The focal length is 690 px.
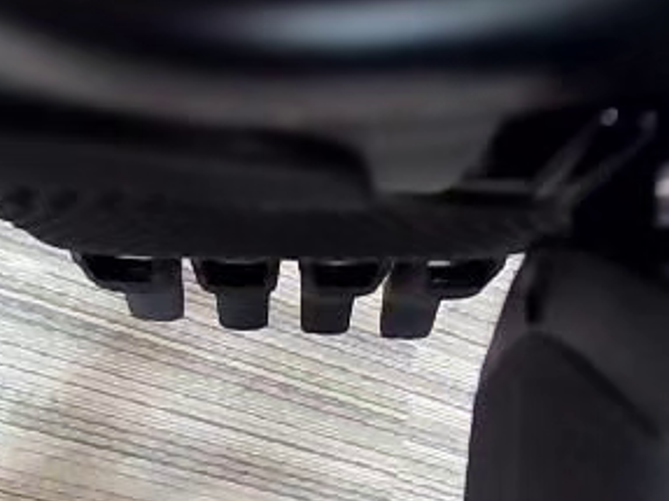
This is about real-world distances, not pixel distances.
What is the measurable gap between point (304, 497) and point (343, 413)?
7.5cm

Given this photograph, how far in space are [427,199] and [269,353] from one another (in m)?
0.48

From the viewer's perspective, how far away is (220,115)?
0.05 m

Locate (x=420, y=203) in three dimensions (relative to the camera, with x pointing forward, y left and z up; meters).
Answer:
(0.064, -0.008, 0.004)

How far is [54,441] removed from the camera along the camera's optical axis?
1.470ft

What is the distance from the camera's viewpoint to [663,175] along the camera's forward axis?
0.05 metres

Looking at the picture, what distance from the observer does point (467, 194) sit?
63mm

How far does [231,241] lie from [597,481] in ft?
0.14

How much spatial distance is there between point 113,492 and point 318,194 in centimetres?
44.9

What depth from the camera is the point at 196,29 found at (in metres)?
0.05

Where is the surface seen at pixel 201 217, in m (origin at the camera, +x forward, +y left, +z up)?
(0.068, 0.013, 0.003)

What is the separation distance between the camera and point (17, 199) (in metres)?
0.06

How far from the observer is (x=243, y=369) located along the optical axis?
52.0 centimetres

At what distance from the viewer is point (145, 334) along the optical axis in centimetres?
49.9

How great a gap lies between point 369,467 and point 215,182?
1.650 ft

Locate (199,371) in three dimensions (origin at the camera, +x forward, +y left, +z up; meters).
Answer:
(0.505, 0.101, -0.089)

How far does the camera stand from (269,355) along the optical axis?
53.2 cm

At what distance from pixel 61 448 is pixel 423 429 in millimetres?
284
